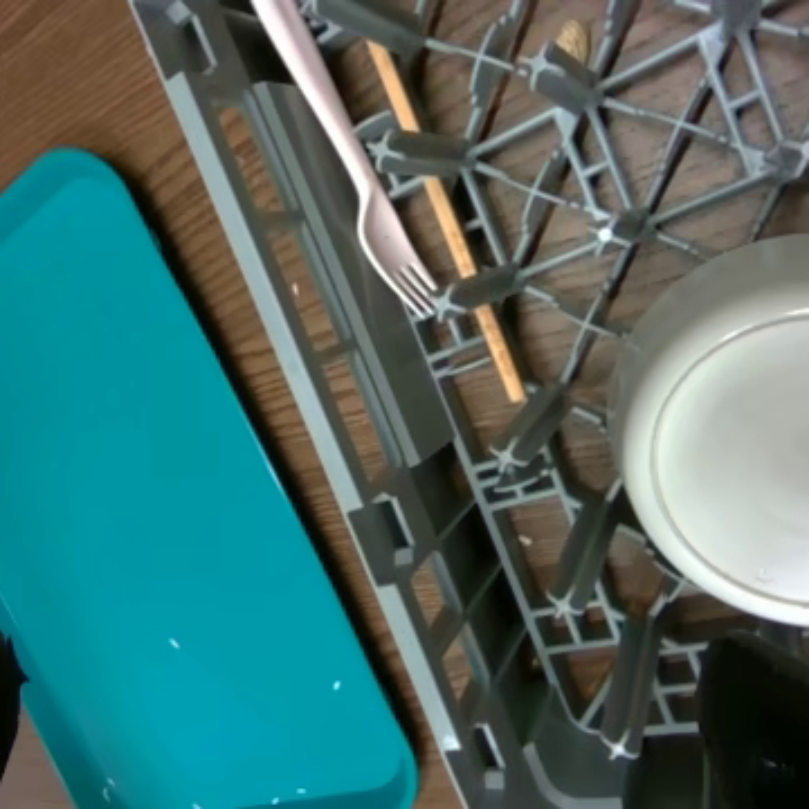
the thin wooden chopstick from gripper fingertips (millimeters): 210
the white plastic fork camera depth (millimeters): 305
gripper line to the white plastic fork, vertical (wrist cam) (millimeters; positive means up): 4
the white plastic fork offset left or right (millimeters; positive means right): 11
